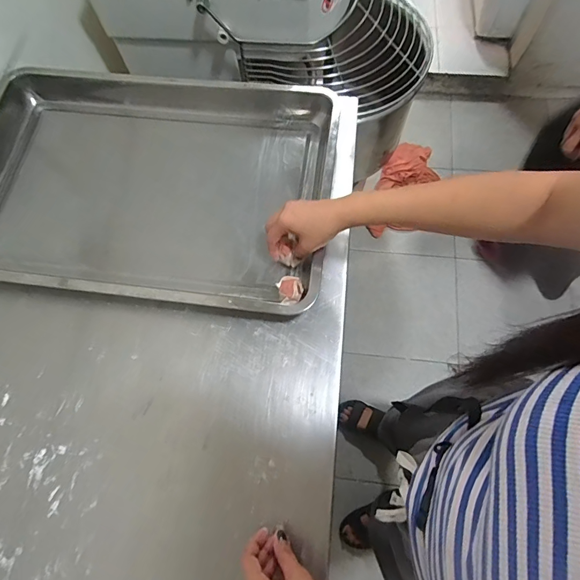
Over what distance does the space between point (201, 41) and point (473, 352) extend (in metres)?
1.237

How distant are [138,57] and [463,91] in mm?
1430

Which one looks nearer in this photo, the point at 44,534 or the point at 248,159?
the point at 44,534

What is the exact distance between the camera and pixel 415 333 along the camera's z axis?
4.456 feet

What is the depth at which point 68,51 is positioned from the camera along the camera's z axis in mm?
822

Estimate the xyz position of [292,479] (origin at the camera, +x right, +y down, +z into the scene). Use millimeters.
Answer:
(4, 239, 481)

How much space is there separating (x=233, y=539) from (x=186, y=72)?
96.3 cm

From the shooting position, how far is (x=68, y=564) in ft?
1.506

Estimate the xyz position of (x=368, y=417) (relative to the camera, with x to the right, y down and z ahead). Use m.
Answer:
(0.249, 0.406, 1.209)

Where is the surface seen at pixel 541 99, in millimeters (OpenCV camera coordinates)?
(1089, -825, 1648)

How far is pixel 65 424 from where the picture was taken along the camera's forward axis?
51.1 cm

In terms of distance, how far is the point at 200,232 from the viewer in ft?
2.078

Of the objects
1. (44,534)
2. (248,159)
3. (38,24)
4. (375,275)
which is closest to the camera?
(44,534)

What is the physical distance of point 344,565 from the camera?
110.0cm

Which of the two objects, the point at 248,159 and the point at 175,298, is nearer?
the point at 175,298

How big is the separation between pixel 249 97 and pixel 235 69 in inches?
11.96

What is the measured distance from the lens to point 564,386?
8.08 inches

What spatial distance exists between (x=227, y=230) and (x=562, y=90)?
1.724 metres

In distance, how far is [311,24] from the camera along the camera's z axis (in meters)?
0.763

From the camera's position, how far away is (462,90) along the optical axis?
169.4cm

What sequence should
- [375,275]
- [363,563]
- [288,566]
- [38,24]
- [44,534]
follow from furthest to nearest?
[375,275]
[363,563]
[38,24]
[44,534]
[288,566]

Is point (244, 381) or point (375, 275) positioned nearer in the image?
point (244, 381)

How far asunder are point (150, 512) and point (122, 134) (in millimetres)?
616
